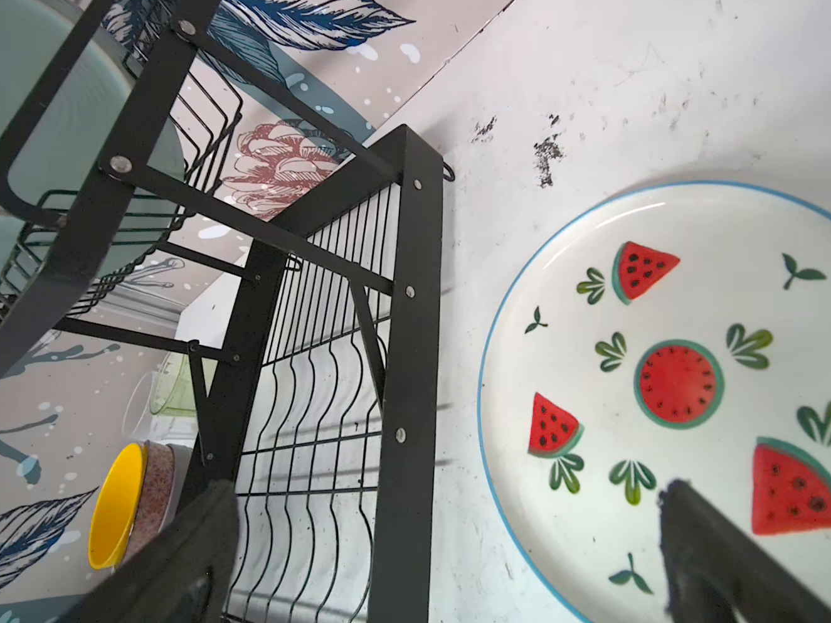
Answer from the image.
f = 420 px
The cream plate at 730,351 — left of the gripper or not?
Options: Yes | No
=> No
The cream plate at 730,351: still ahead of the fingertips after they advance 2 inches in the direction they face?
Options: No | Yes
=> Yes
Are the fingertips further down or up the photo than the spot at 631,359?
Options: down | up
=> down
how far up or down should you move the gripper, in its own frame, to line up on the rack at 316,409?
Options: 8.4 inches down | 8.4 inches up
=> 8.4 inches down
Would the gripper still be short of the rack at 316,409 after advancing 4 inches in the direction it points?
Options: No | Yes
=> Yes
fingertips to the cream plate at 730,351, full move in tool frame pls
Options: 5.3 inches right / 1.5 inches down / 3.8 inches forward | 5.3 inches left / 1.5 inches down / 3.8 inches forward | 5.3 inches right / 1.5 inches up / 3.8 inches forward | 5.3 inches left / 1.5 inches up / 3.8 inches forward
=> 5.3 inches right / 1.5 inches down / 3.8 inches forward
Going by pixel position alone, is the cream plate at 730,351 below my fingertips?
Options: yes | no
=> no
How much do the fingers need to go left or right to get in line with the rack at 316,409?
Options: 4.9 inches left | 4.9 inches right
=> 4.9 inches left
